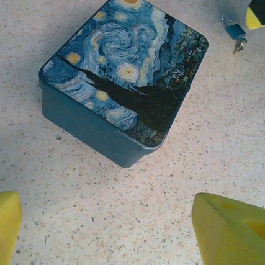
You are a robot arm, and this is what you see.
Is the padlock located at x=234, y=29 left or right of the robot hand?
A: left
B: right
B

How far should the hand move laterally to line up with the painted box located at x=125, y=81?
right: 1.7 cm

How much approach distance remains between the fingertips and the painted box located at x=125, y=81?
A: 8.0 cm
B: 15.5 cm
B

Up or down, in the image from the gripper's camera, to point the fingers at the padlock located at x=234, y=29?
A: down
B: up
B

tcp to the padlock located at x=234, y=29 along the approach axis, how far
A: 18.0 cm
B: 37.9 cm
B

